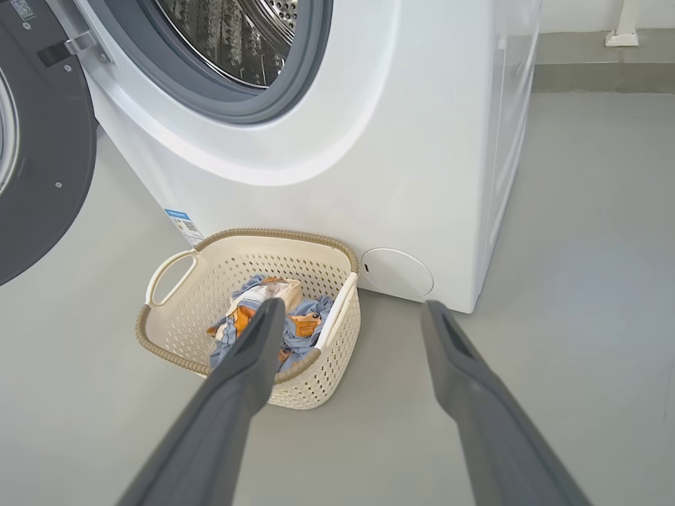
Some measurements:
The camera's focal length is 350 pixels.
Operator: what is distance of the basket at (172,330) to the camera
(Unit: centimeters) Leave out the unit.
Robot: 48.4
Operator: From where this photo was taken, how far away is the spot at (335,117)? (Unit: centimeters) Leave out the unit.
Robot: 34.3
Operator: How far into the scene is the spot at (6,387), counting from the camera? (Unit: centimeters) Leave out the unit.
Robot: 58.3
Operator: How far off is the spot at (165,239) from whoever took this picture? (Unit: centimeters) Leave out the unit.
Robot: 78.9
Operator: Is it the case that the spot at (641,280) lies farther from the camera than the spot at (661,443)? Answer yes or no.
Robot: yes
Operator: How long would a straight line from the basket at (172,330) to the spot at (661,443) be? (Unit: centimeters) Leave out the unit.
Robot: 56.9
